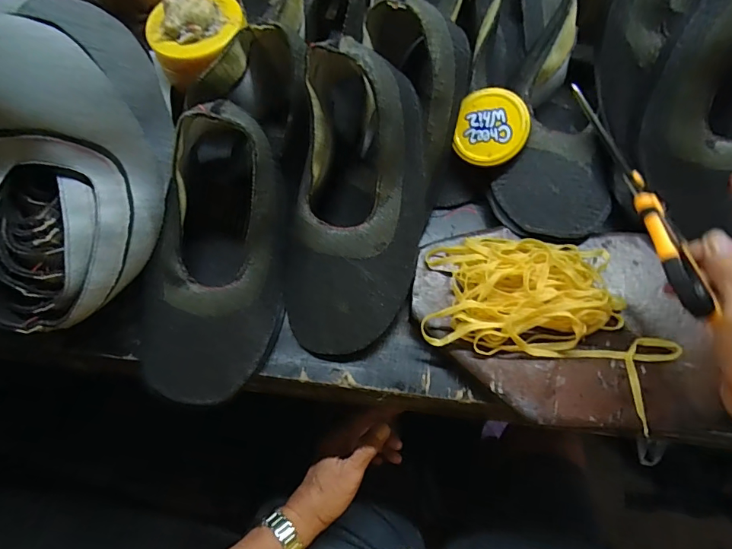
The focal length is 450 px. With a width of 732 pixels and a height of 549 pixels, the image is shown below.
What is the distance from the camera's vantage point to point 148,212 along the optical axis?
0.380 metres

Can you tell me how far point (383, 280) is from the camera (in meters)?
0.376

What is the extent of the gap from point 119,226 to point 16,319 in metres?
0.105

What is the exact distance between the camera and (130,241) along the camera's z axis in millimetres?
370

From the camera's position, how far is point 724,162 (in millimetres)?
361

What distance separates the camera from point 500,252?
1.252 feet

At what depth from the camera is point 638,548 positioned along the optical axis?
97.8 cm

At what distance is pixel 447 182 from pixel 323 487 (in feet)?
1.036

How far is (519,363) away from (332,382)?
0.507ft

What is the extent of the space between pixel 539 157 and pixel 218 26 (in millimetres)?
321

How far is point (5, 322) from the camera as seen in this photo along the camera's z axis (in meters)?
0.340

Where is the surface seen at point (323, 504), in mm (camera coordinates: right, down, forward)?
(-40, 215, 416)

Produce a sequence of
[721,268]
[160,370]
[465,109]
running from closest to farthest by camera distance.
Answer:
[721,268] < [160,370] < [465,109]

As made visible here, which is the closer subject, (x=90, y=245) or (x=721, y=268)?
(x=721, y=268)

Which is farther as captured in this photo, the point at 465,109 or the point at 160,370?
the point at 465,109

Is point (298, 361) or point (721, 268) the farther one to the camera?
point (298, 361)

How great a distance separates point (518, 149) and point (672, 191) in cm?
13.5

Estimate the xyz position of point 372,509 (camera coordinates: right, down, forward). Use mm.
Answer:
(7, 252, 480)

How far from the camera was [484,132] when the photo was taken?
0.417 meters

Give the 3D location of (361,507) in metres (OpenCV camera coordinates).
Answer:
(-0.005, 0.248, 0.475)

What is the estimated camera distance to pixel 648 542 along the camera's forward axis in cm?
96.7

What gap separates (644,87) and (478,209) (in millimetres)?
174

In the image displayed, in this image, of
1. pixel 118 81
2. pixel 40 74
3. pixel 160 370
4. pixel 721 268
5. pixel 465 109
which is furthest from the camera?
pixel 465 109
